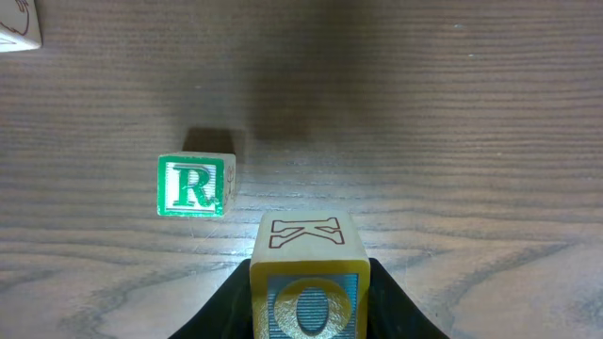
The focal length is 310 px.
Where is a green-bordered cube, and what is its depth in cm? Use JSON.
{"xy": [195, 174], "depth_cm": 13.8}
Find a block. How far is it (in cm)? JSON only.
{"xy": [311, 265], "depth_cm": 7.4}
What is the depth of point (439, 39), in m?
0.166
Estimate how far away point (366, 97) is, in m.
0.168
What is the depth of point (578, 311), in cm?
18.8
